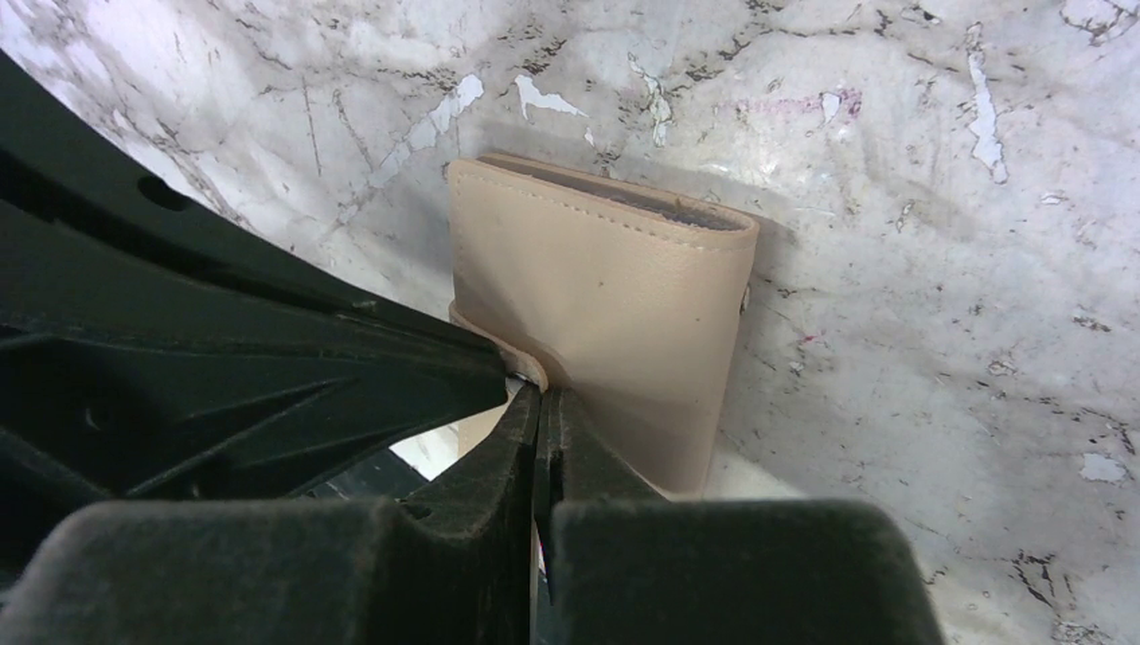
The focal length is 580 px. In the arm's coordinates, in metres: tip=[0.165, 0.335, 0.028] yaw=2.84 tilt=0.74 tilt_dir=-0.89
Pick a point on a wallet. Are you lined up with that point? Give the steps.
Wallet: at (604, 262)
Going straight down, the gripper lands at: (590, 366)
Error right in the image ~ 0.016 m
Error up in the image ~ 0.040 m
Image right, in the arm's axes = (cos(yaw), sin(yaw)) = (cos(2.84), sin(2.84)) = (-0.955, 0.297)
Image up, in the arm's axes = (-sin(yaw), cos(yaw)) = (-0.297, -0.955)
Move = error right * image right + error up * image up = 0.016 * (-0.955, 0.297) + 0.040 * (-0.297, -0.955) = (-0.027, -0.033) m
Target = tip + move = (0.165, 0.335) + (-0.027, -0.033) = (0.138, 0.302) m
Distance to move = sqrt((-0.027)**2 + (-0.033)**2) = 0.043 m
Lined up (within 0.02 m)? 0.043 >= 0.02, so no
